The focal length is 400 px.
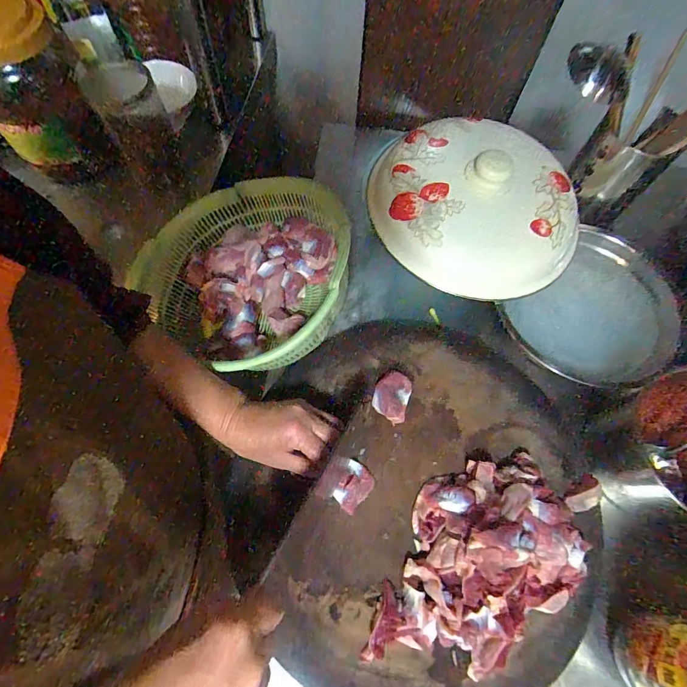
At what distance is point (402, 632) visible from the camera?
14.49 inches

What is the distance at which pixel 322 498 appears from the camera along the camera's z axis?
1.351ft

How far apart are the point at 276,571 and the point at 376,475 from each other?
0.14m

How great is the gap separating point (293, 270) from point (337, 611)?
391mm

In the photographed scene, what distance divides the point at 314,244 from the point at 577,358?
0.41m

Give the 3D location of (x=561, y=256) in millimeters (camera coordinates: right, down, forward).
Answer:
(269, -107, 491)

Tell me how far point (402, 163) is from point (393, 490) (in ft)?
1.28

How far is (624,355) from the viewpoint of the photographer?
0.56 m

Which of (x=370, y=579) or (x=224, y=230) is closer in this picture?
(x=370, y=579)

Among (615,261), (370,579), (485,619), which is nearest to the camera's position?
(485,619)

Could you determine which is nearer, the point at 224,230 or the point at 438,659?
the point at 438,659

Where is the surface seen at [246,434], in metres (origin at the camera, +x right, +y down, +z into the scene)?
(-0.095, 0.089, 0.390)

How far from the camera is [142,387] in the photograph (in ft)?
1.19

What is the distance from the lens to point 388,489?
1.405 feet

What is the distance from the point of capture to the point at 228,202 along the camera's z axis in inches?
21.92

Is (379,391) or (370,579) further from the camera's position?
(379,391)

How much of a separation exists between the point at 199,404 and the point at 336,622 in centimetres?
24.5

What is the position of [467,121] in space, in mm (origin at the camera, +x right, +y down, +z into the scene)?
(160, -287, 513)

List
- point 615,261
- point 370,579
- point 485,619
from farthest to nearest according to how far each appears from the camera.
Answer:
1. point 615,261
2. point 370,579
3. point 485,619

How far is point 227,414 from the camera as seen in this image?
1.292ft

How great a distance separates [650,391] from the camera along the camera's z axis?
452 millimetres

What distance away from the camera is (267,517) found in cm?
39.7

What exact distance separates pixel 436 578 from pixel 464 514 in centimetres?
6.5
